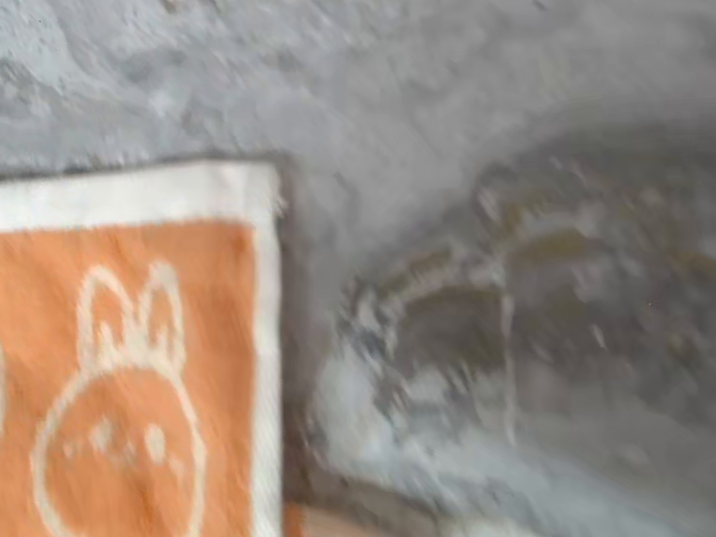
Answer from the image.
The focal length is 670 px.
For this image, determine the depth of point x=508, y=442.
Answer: It's 5.8 inches away.
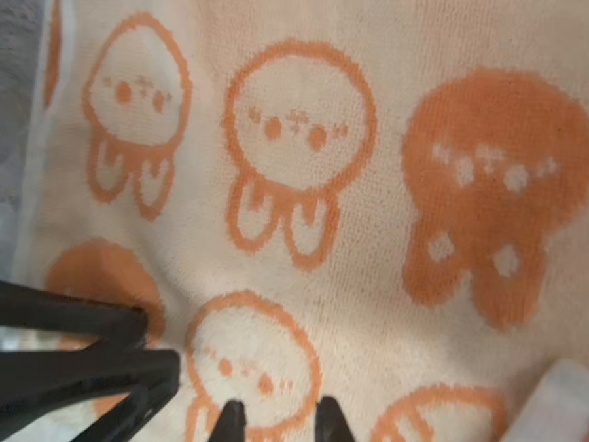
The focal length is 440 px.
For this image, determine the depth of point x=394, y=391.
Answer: It's 5.6 inches away.
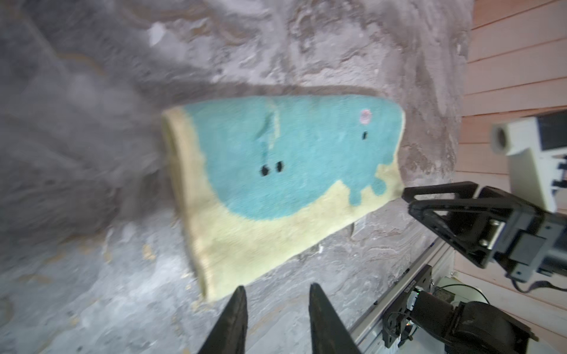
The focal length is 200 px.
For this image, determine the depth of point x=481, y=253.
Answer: It's 8.0 inches away.
